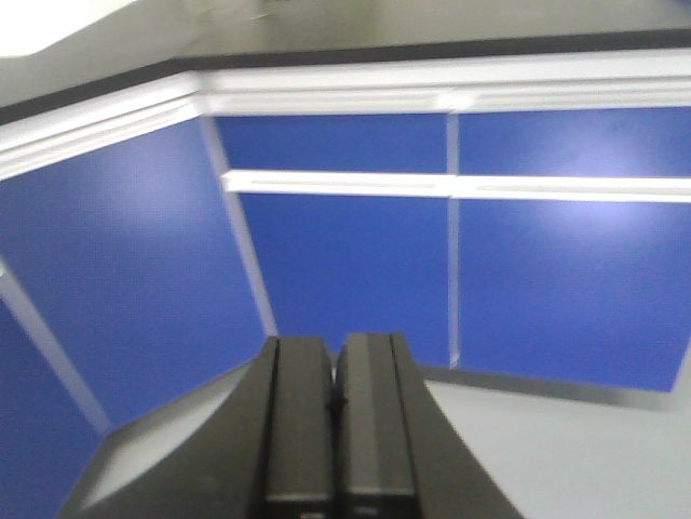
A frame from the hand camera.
pixel [421, 76] observed depth ... 72 cm
closer to camera (pixel [141, 455] vs pixel [403, 383]) ... pixel [403, 383]
depth of pixel [156, 264] ... 93 cm
estimated depth of pixel [247, 473] ... 7 cm
range to pixel [392, 429] ... 8 cm
